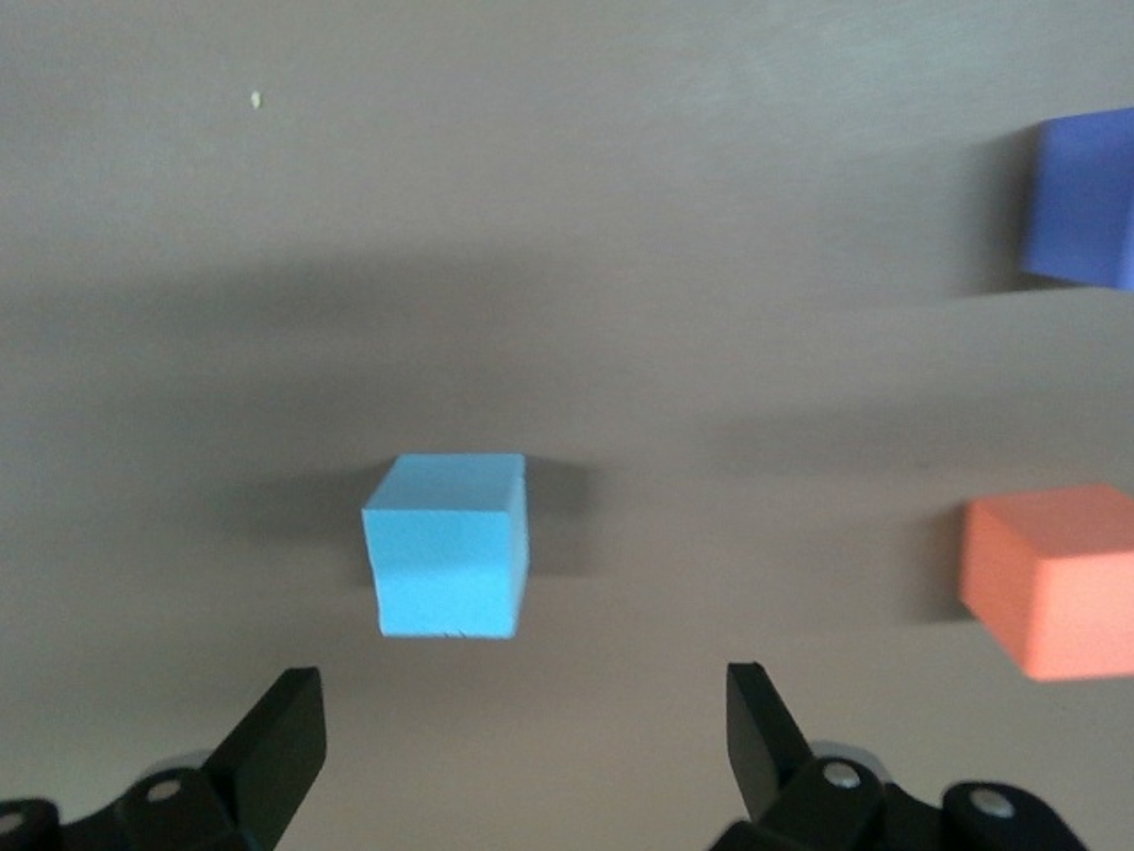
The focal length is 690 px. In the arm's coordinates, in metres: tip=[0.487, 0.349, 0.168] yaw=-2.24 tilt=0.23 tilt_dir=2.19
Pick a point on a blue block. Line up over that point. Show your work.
Blue block: at (447, 515)
Going straight down, the gripper lands at: (567, 437)
Offset right in the picture ≈ -0.043 m
Offset up in the picture ≈ -0.007 m
Picture right, in the arm's axes = (cos(yaw), sin(yaw)) = (cos(-2.24), sin(-2.24)) = (-0.620, -0.784)
Picture up, in the arm's axes = (-sin(yaw), cos(yaw)) = (0.784, -0.620)
Move = offset right × picture right + offset up × picture up = -0.043 × (-0.620, -0.784) + (-0.007) × (0.784, -0.620) = (0.021, 0.038) m
New position = tip + move = (0.487, 0.349) + (0.021, 0.038) = (0.508, 0.387) m
Distance to move = √(0.021² + 0.038²) = 0.043 m
Already lined up (within 0.02 m)? 0.043 ≥ 0.02, so no
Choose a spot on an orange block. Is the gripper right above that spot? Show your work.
Orange block: at (1049, 554)
Going straight down, the gripper lands at: (567, 437)
Offset right in the picture ≈ 0.203 m
Offset up in the picture ≈ -0.034 m
Picture right, in the arm's axes = (cos(yaw), sin(yaw)) = (cos(-2.24), sin(-2.24)) = (-0.620, -0.784)
Picture up, in the arm's axes = (-sin(yaw), cos(yaw)) = (0.784, -0.620)
Move = offset right × picture right + offset up × picture up = 0.203 × (-0.620, -0.784) + (-0.034) × (0.784, -0.620) = (-0.153, -0.138) m
New position = tip + move = (0.487, 0.349) + (-0.153, -0.138) = (0.334, 0.211) m
Distance to move = √((-0.153)² + (-0.138)²) = 0.206 m
Lined up (within 0.02 m)? 0.206 ≥ 0.02, so no
